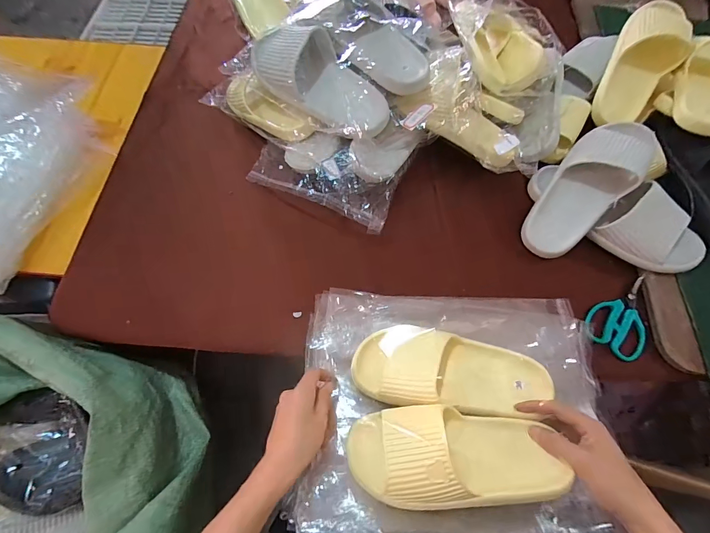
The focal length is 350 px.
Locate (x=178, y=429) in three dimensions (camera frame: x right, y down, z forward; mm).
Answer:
(-284, 263, 556)

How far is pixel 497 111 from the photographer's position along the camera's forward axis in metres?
0.626

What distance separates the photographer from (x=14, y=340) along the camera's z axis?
1.492 ft

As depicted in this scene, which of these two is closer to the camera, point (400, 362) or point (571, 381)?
point (400, 362)

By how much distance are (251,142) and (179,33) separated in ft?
1.289

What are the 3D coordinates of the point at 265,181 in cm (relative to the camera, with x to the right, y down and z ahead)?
(-15.3, -14.5, 59.3)

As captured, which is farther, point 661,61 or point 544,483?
point 661,61

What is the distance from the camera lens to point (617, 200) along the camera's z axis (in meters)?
0.548

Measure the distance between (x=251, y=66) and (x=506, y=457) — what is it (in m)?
0.712

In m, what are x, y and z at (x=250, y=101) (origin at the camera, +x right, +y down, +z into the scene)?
(-0.186, -0.294, 0.616)

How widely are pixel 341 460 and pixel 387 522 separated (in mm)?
80

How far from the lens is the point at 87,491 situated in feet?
1.488

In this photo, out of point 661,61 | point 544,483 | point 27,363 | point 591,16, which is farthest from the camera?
point 591,16

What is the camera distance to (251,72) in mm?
612

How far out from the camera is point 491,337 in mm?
527

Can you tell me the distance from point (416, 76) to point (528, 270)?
1.270 ft

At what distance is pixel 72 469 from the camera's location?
0.502 metres

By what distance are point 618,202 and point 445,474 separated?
0.492 m

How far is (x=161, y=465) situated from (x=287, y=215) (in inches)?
16.93

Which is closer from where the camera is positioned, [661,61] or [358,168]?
[358,168]

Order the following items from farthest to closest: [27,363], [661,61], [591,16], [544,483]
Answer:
[591,16] > [661,61] > [27,363] > [544,483]

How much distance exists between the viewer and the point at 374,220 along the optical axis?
0.551 meters

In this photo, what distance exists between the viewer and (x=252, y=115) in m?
0.615
